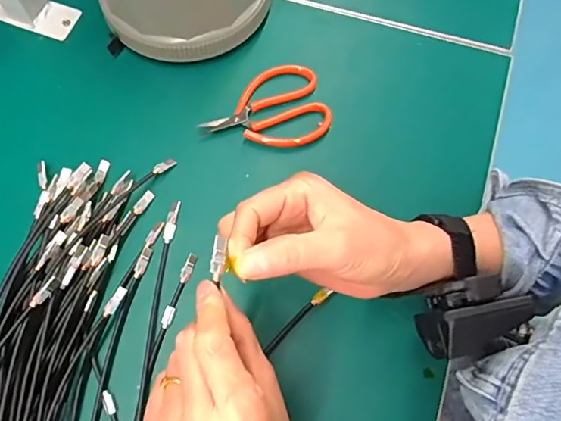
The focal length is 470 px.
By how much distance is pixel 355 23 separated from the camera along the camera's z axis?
462 mm

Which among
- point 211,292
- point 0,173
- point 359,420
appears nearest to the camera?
point 211,292

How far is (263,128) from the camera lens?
0.419 metres

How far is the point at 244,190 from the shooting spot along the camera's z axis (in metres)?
0.412

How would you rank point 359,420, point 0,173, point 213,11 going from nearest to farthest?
point 359,420
point 213,11
point 0,173

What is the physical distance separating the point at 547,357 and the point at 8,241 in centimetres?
49.6

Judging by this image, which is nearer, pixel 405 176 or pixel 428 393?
pixel 428 393

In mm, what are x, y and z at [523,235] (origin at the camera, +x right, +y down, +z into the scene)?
(161, 16, 329)

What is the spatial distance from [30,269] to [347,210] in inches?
9.37

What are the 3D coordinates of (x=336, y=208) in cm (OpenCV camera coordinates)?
(3.1, -0.1, 26.7)

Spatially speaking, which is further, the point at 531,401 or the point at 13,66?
the point at 13,66

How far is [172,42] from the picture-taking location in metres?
0.413

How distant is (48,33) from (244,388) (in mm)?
405

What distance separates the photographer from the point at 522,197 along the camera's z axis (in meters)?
0.365

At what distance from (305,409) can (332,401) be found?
0.022 meters

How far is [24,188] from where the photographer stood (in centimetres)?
48.9

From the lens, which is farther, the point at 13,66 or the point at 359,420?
the point at 13,66

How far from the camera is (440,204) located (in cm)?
42.4

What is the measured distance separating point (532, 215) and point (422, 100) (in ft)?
0.525

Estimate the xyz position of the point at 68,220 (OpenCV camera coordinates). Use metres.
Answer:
(-0.166, 0.008, 0.359)

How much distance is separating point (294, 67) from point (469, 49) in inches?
6.58

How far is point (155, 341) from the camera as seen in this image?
0.354 m

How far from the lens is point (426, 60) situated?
457mm
